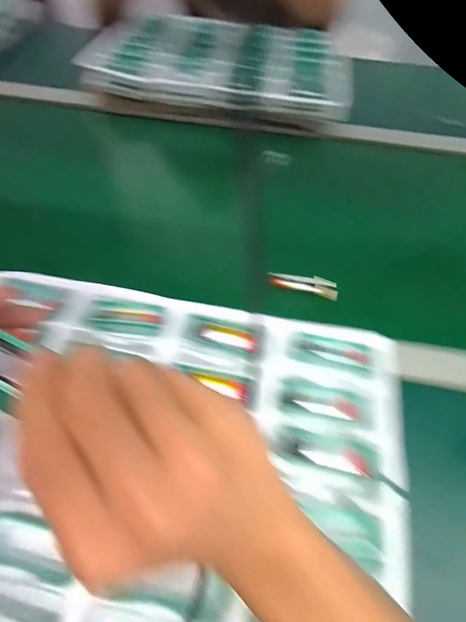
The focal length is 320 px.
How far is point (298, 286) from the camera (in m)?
0.40
